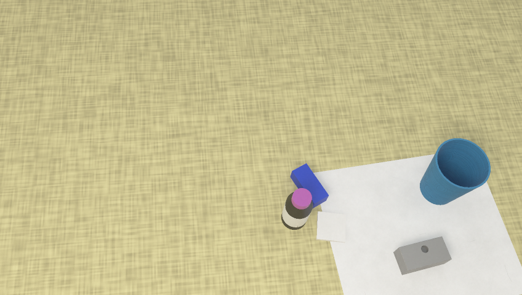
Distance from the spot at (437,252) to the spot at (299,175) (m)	0.256
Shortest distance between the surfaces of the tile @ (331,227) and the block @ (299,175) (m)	0.010
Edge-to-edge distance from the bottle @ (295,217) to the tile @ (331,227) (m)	0.018
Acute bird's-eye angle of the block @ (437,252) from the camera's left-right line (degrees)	15
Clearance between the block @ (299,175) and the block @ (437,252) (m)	0.139
